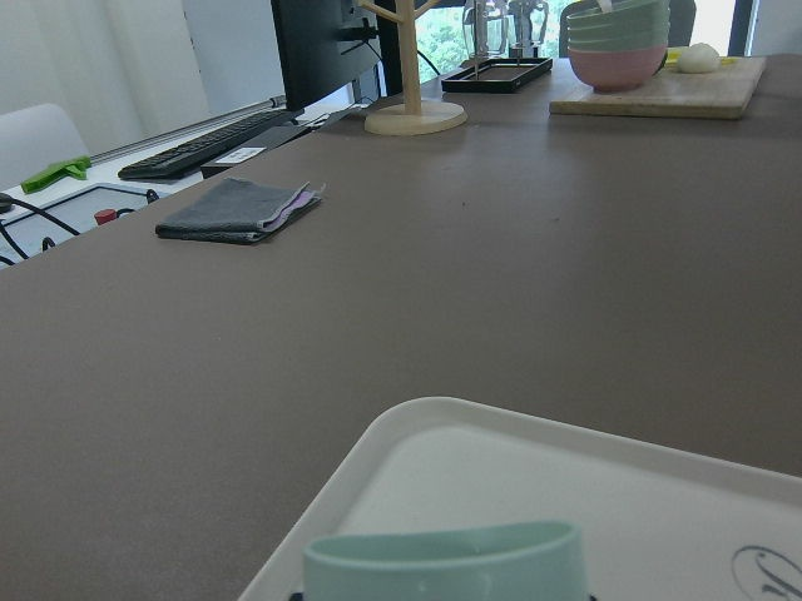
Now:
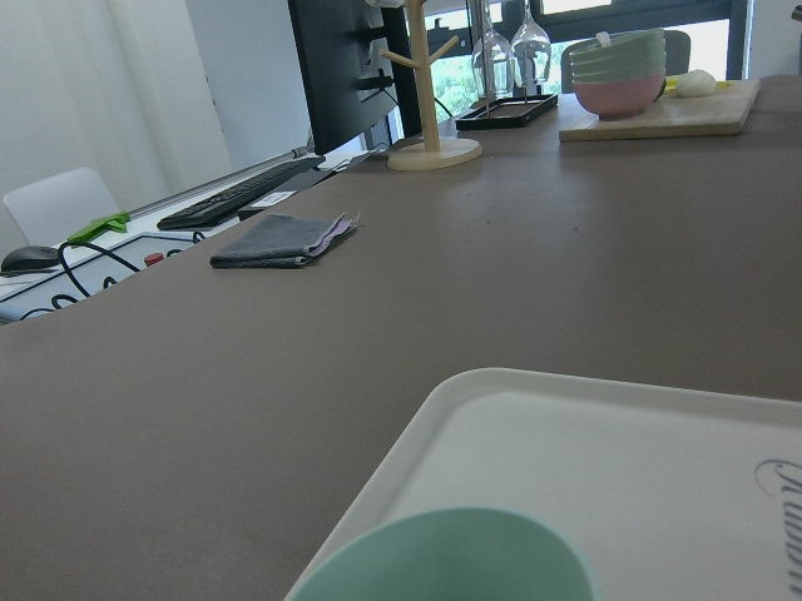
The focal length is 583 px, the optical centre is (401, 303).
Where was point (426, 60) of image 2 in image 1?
[411, 14]
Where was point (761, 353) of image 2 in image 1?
[749, 396]
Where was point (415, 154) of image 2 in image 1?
[394, 117]
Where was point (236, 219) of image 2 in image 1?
[198, 176]
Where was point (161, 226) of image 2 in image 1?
[121, 175]
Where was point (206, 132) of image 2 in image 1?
[182, 72]
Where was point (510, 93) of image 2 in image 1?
[503, 53]
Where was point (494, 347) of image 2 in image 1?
[451, 364]
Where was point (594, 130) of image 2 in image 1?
[587, 104]
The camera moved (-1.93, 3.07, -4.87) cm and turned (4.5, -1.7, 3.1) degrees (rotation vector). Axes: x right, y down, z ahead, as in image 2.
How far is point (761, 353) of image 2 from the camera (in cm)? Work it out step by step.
Match in image 1: (749, 396)
Lens distortion: small
Without the rotation = (749, 396) rotated by (-4.5, 1.7, -3.1) degrees = (784, 426)
Parallax in y = 426 - 353 = 73 px
Pixels from centre = 426 - 303 = 123 px
Depth = (focal length * move down - pixels from centre * move ahead) / parallax = (583 * 3.07 - 123 * (-4.87)) / 73 = (1789.81 - (-599.01)) / 73 = 2388.82 / 73 = 32.7 cm
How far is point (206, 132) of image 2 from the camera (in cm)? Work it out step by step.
Match in image 1: (182, 72)
Lens distortion: small
Without the rotation = (182, 72) rotated by (-4.5, 1.7, -3.1) degrees = (197, 137)
Parallax in x = 197 - 206 = -9 px, too small to triangulate
Estimated depth: about 226.4 cm
